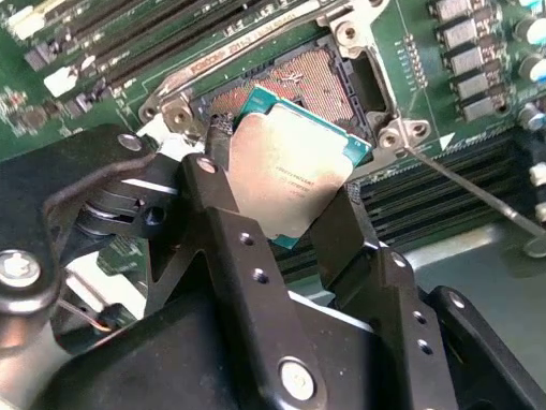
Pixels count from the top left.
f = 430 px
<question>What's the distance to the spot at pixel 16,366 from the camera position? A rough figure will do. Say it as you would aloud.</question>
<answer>two inches</answer>
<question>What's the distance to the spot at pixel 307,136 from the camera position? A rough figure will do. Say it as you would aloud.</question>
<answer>six inches</answer>
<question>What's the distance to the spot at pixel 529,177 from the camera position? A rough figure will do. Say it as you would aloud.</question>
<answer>seven inches</answer>
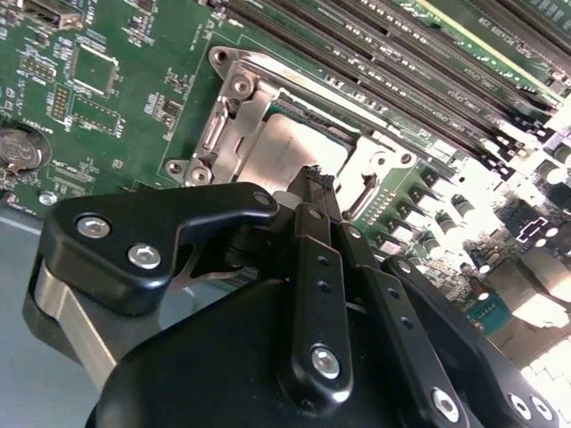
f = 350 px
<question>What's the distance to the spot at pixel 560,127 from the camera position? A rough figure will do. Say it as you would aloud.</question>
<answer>six inches</answer>
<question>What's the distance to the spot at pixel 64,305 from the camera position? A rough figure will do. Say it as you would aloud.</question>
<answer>three inches</answer>
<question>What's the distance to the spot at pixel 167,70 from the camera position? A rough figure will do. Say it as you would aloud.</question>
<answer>six inches</answer>
